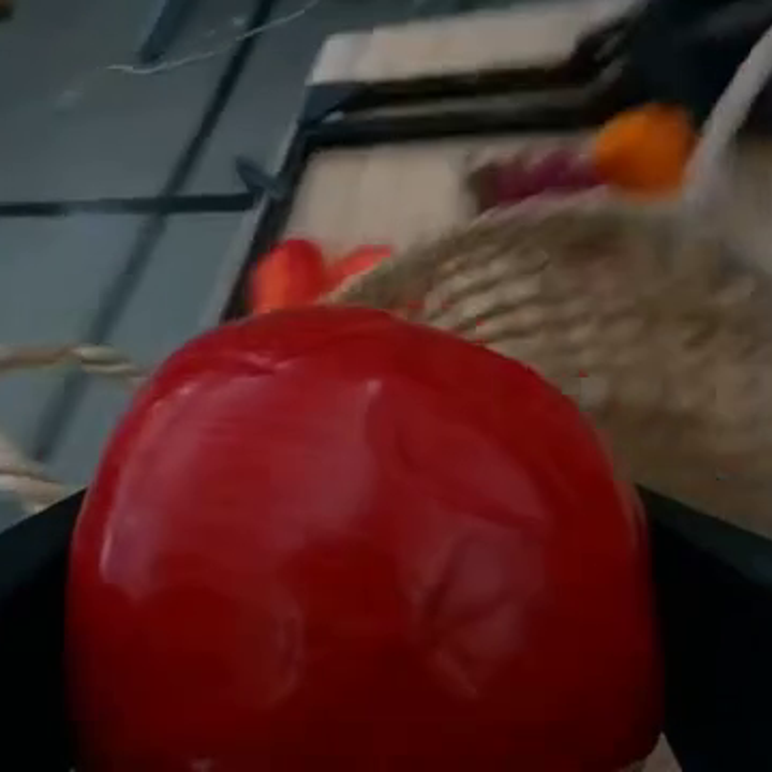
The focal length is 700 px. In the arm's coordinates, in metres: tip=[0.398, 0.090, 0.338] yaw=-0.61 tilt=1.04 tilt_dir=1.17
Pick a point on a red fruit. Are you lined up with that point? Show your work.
Red fruit: pixel (357, 535)
Where the gripper would land if lowered straight down: (373, 513)
Error right in the image ≈ 0.007 m, ignoring height (the point only appears left of the landing spot because of the viewpoint)
Error up in the image ≈ -0.021 m
Image right, in the arm's axes = (cos(yaw), sin(yaw)) = (cos(-0.61), sin(-0.61)) = (0.820, -0.573)
Image up, in the arm's axes = (-sin(yaw), cos(yaw)) = (0.573, 0.820)
Move = error right × image right + error up × image up = 0.007 × (0.820, -0.573) + (-0.021) × (0.573, 0.820) = (-0.006, -0.021) m
Goal = tip + move = (0.398, 0.090) + (-0.006, -0.021) = (0.392, 0.069) m
Length of the move = √((-0.006)² + (-0.021)²) = 0.022 m
Lined up (within 0.02 m)? 0.022 ≥ 0.02, so no
